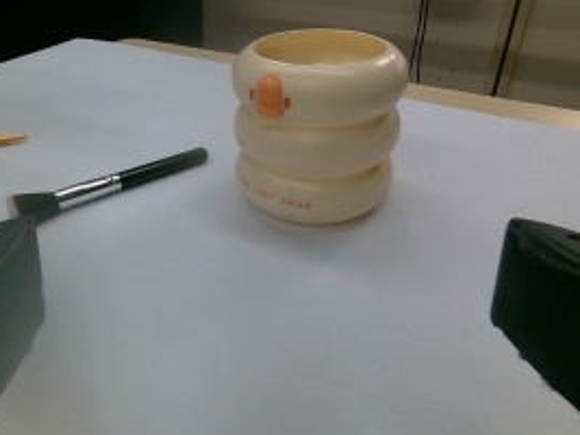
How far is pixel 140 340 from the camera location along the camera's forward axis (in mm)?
220

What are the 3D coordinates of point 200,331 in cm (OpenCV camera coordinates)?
(-4.3, 5.5, 22.6)

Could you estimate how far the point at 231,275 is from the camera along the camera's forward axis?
26.0cm

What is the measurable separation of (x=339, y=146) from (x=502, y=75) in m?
1.39

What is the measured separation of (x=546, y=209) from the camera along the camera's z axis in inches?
12.64

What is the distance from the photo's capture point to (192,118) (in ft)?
1.42

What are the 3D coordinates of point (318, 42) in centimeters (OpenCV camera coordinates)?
(1.8, -11.5, 31.0)

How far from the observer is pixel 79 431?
0.18 meters

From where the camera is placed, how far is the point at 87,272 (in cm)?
25.6

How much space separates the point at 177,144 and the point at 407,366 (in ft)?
0.84

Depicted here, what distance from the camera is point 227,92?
1.601 ft

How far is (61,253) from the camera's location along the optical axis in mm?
269

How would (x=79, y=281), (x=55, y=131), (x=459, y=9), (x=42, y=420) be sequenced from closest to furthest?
(x=42, y=420) < (x=79, y=281) < (x=55, y=131) < (x=459, y=9)

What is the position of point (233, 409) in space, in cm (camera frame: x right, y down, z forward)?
(-2.4, 7.9, 19.4)

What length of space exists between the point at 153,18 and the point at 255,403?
138.6 cm

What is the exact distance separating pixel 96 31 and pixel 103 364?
4.003 feet

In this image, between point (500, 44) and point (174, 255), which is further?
point (500, 44)

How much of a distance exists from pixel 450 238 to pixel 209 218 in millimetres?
147

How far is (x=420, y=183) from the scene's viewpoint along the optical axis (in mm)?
345

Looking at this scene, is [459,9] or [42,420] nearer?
[42,420]

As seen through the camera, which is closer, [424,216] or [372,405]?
[372,405]

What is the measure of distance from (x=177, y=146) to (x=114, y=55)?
30.6cm

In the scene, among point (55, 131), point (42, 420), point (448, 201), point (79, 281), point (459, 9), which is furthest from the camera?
point (459, 9)
